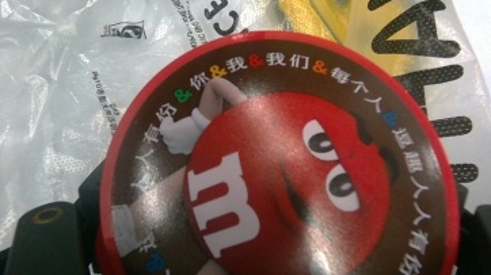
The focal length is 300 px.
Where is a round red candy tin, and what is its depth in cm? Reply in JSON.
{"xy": [280, 195], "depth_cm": 4.6}
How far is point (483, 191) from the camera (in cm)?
8.3
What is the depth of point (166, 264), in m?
0.044
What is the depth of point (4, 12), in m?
0.114
